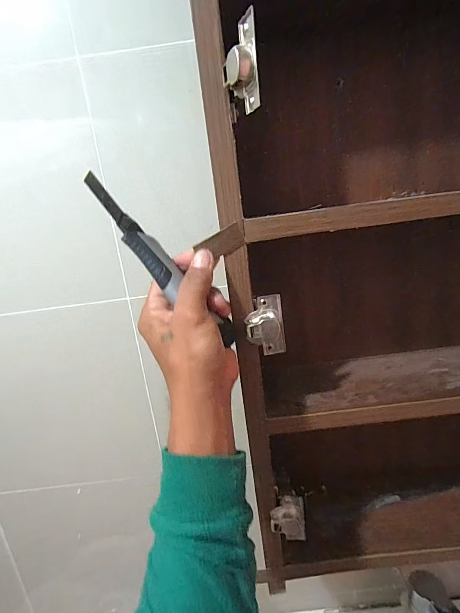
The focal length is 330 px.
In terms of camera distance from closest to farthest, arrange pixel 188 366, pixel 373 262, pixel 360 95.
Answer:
pixel 188 366, pixel 360 95, pixel 373 262

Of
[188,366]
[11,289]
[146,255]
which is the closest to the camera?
[188,366]

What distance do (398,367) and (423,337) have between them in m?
0.085

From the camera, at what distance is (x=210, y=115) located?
0.287 meters

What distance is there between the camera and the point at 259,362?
348 millimetres

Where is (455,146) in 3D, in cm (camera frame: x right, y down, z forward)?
(28.0, -19.9, 41.5)

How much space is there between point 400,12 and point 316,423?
17.67 inches

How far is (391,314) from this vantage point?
0.485 m

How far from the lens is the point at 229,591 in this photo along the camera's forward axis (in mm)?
233

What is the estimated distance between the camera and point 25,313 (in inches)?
24.54

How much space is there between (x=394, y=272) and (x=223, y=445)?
14.04 inches

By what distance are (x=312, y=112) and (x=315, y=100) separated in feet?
0.037

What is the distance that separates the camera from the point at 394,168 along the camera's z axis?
1.395 feet

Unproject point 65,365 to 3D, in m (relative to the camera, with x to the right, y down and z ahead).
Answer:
(-0.338, 0.120, 0.685)

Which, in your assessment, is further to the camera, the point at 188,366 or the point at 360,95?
the point at 360,95

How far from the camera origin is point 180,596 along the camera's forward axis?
8.80 inches

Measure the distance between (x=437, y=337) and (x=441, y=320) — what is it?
25mm

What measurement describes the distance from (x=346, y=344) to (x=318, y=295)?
0.274 feet

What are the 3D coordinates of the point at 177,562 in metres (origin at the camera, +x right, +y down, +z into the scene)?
(-0.036, 0.177, 0.231)

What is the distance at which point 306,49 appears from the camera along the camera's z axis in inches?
14.25

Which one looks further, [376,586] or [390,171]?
[376,586]

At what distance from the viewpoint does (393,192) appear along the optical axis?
42.7 centimetres

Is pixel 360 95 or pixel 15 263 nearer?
pixel 360 95
